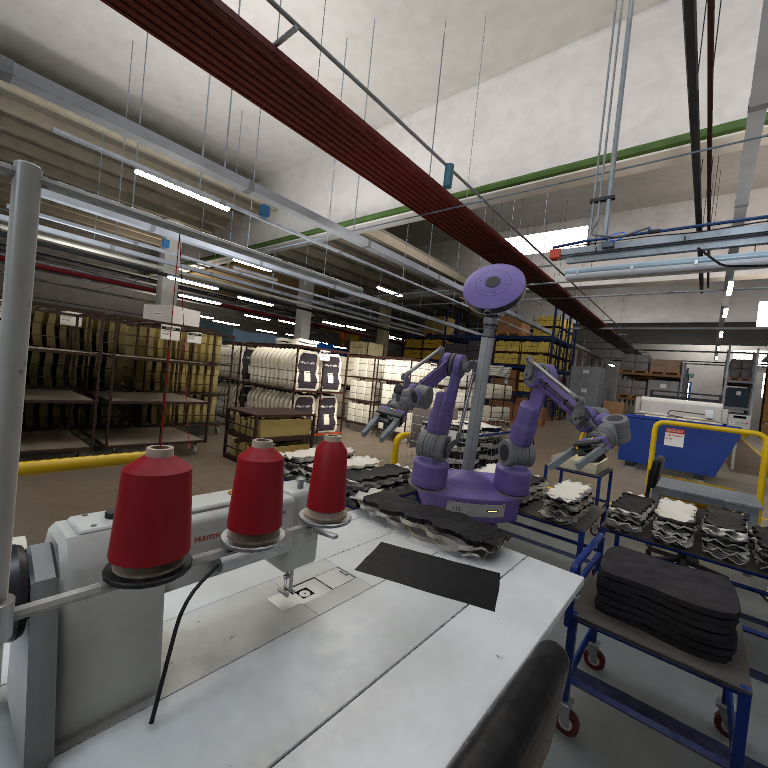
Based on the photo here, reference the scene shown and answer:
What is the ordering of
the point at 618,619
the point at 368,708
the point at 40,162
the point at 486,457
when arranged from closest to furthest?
the point at 368,708 < the point at 618,619 < the point at 486,457 < the point at 40,162

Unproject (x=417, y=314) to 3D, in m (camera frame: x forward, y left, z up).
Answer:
(16.550, -1.436, 2.980)

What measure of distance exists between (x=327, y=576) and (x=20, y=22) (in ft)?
46.678

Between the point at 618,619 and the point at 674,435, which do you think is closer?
the point at 618,619

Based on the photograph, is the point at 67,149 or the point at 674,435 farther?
the point at 67,149

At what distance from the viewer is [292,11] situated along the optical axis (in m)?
7.811

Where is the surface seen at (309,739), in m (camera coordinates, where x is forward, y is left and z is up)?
(0.540, 0.104, -0.498)

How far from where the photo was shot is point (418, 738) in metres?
0.559

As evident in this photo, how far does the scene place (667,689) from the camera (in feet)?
5.622

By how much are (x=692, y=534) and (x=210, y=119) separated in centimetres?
1467.6

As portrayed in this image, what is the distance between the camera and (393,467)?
2402mm

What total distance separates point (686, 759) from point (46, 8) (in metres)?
14.411

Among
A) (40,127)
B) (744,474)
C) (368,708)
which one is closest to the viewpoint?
(368,708)

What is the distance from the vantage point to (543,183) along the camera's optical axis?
8.080 m

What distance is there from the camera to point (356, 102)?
1025.0 centimetres

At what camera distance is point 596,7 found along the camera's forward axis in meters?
7.107

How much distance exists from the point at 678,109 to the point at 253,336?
46.548 ft

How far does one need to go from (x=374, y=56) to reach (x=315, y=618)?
11.161m

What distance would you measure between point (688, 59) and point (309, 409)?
21.100 feet

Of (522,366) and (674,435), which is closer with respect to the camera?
(674,435)

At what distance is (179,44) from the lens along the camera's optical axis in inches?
164.13

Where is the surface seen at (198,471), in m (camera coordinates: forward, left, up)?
(4.252, 2.044, -0.964)

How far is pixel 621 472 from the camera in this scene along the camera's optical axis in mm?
6738
